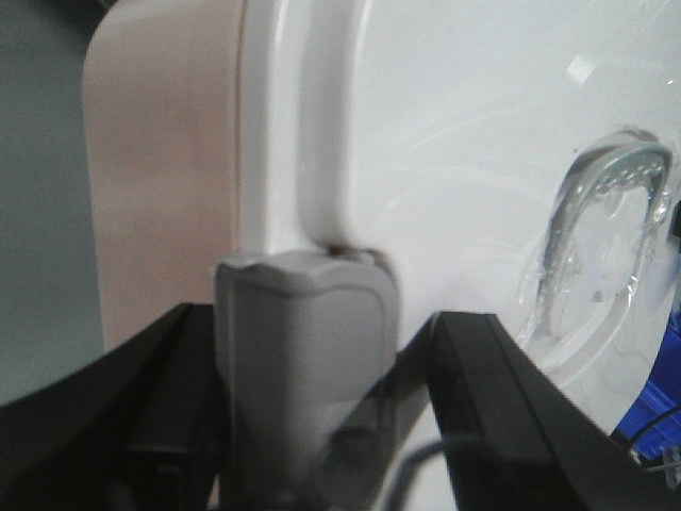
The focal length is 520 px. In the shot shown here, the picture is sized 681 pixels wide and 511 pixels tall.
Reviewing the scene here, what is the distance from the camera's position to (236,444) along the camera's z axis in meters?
0.096

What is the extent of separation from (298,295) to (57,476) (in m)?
0.040

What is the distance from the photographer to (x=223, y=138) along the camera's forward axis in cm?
9.6

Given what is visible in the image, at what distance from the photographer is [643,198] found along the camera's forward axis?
19.1cm

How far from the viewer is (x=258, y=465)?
0.096m

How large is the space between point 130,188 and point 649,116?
6.47 inches

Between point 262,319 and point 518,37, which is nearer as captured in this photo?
point 262,319

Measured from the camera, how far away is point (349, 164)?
93 mm

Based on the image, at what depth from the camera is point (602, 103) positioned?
15.4cm

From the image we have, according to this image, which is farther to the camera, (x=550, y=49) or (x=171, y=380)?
(x=550, y=49)

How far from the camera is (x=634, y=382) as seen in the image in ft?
0.948

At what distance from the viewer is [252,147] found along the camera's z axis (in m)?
0.092

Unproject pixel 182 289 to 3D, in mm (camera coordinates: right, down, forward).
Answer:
(-33, 13, 122)

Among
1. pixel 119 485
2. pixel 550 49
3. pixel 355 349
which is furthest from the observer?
pixel 550 49

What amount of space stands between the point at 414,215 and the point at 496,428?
47 millimetres

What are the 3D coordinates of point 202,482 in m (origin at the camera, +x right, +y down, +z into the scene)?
(-0.019, 0.039, 0.083)

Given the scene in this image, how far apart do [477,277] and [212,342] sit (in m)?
0.071

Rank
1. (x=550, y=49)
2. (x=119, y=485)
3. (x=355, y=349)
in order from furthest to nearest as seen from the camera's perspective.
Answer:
1. (x=550, y=49)
2. (x=355, y=349)
3. (x=119, y=485)

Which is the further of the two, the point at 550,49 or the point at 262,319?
the point at 550,49

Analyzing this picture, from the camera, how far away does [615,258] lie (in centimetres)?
19.5

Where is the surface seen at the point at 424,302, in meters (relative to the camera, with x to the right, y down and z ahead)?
(0.021, 0.016, 0.116)

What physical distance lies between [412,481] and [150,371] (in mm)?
95

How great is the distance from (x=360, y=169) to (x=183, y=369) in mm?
46
